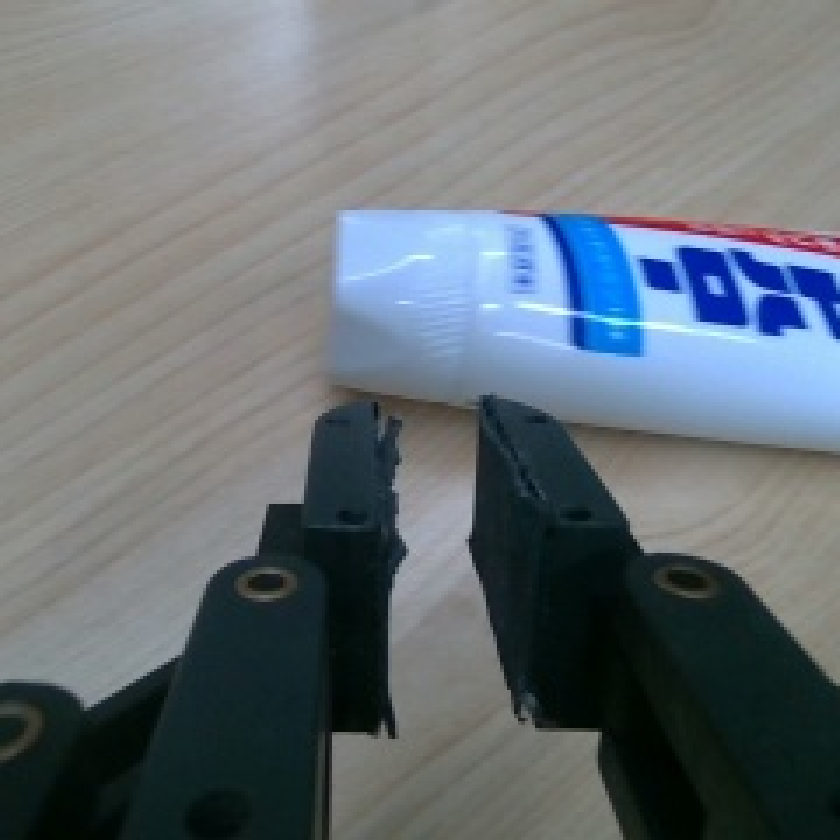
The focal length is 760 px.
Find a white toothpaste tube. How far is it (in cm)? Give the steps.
Position in the image: (740, 334)
Opposite edges: (692, 436), (718, 225)
Apparent size = sqrt((718 - 692)**2 + (436 - 225)**2) = 213 px
Physical size ~ 4.4 cm
Depth = focal length * physical size / apparent size = 760 * 4.4 / 213 = 15.7 cm
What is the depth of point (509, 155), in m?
0.205
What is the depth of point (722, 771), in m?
0.052
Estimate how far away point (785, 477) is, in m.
0.159
